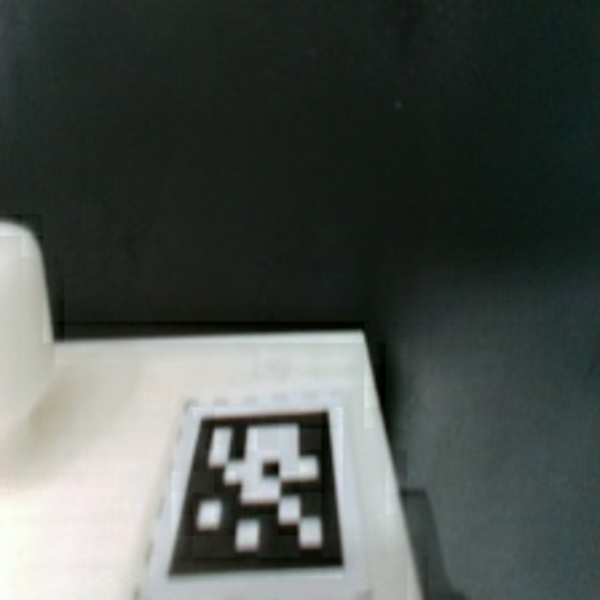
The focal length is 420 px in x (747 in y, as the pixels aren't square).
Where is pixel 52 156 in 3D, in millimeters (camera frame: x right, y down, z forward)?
(-47, -14, 79)

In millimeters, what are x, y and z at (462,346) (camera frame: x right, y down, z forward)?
(32, 6, 87)

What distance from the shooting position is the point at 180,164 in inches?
3.11

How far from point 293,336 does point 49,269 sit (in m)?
0.048

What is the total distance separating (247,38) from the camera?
0.074 metres

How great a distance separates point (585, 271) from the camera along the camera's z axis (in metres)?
0.083

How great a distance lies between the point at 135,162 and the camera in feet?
0.258

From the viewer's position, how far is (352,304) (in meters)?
0.085

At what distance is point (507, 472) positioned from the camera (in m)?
0.093

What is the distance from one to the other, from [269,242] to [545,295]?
2.17 inches

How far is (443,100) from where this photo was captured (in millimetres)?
77

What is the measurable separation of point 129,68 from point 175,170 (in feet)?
0.040

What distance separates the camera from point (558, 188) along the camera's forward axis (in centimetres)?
8.0

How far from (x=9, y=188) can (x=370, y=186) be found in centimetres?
6.8

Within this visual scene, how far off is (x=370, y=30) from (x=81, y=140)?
5.4cm

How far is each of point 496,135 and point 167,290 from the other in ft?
0.213

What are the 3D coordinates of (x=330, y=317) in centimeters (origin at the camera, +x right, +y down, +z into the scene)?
(0.5, 0.3, 8.5)

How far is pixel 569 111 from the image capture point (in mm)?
77
